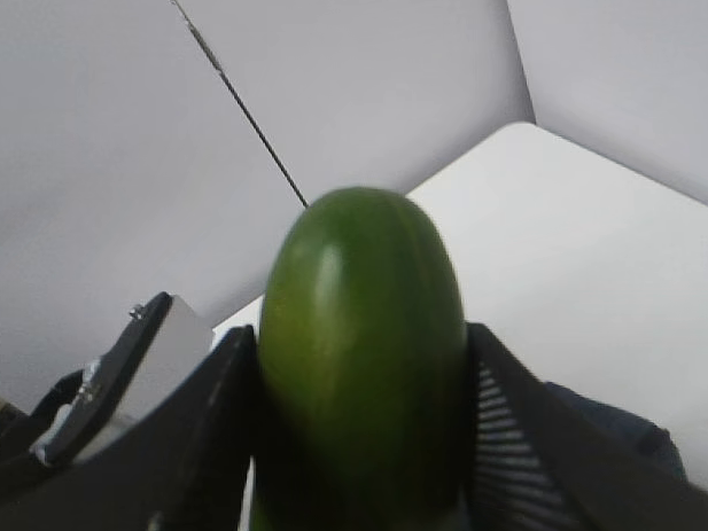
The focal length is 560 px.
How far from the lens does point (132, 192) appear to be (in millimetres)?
606

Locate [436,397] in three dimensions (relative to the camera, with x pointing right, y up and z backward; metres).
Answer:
(0.014, -0.022, -0.097)

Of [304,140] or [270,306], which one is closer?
[270,306]

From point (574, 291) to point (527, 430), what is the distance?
452mm

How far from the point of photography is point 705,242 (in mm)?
476

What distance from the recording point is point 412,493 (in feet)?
0.320

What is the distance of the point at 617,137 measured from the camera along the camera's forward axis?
1.860 ft

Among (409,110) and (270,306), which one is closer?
(270,306)

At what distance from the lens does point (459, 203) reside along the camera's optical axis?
0.648 m

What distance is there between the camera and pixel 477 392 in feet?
0.314

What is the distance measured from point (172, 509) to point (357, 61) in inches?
23.71

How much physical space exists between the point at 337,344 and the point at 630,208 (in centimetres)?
51.9

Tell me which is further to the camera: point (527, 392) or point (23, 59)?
point (23, 59)

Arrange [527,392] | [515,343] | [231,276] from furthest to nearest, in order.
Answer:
[231,276] → [515,343] → [527,392]

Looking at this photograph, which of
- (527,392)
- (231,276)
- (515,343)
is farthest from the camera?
(231,276)

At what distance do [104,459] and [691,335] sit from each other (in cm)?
45.7

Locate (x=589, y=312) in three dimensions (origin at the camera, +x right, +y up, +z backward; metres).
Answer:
(0.198, -0.040, -0.477)

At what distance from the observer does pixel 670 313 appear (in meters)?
0.447

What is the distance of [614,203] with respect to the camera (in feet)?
1.797

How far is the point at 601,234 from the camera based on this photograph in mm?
527

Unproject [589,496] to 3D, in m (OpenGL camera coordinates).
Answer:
(0.026, -0.025, -0.063)

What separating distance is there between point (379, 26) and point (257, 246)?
0.295 meters

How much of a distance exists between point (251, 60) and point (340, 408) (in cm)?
53.7
